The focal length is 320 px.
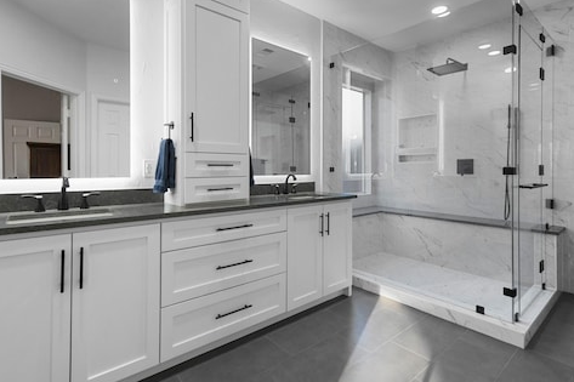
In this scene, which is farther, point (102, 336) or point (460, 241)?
point (460, 241)

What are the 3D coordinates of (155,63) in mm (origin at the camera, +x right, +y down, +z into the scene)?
(-932, -916, 2258)

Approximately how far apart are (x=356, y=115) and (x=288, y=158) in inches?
43.6

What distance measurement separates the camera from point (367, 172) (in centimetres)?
388

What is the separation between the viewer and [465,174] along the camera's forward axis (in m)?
3.39

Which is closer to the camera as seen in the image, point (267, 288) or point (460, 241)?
point (267, 288)

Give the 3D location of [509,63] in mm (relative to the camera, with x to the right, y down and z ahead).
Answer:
(1935, -1112, 2637)

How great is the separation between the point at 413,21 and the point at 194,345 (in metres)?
3.62

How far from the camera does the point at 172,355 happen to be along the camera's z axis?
72.2 inches

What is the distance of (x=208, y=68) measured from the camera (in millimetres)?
2197

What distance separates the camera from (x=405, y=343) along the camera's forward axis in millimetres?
2119

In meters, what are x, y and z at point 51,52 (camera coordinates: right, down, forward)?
(-1.43, -0.85, 1.95)

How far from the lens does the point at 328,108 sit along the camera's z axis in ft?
11.3

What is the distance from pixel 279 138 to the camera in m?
3.11

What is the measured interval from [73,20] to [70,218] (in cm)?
132

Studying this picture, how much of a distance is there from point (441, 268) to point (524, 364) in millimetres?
1626

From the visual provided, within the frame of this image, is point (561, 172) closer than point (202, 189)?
No

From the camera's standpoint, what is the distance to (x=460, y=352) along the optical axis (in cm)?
201

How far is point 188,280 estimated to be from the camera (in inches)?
73.9

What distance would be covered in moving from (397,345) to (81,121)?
97.0 inches

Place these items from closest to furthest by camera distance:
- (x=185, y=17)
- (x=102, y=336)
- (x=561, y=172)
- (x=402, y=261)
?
(x=102, y=336) → (x=185, y=17) → (x=561, y=172) → (x=402, y=261)

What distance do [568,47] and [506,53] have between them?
2.52 ft

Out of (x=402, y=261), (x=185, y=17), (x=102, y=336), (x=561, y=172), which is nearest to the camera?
(x=102, y=336)
